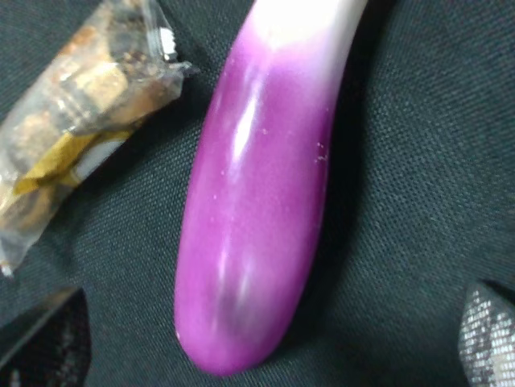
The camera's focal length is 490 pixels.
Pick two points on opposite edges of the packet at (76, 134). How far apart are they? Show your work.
Real size ≈ 4.4 cm
Edge pixels: (29, 89), (104, 160)
Size in pixels = √((104 - 29)² + (160 - 89)²) = 103 px
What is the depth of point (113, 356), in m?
0.245
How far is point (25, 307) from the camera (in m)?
0.257
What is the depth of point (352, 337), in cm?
20.1
